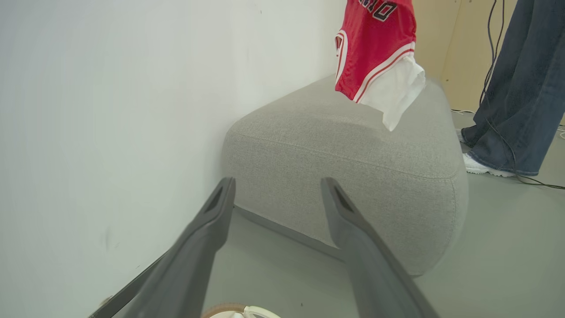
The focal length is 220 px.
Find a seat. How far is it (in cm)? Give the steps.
Position in the image: (353, 146)
Edge pixels: (231, 127), (467, 191)
Size in the image = √((467 - 231)² + (191 - 127)²) = 245 px
Physical size ≈ 51.5 cm
Distance = focal length · physical size / size in the image = 220 · 51.5 / 245 = 46.2 cm
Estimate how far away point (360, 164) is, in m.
0.403
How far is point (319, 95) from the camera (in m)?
0.681
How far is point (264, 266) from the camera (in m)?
0.566
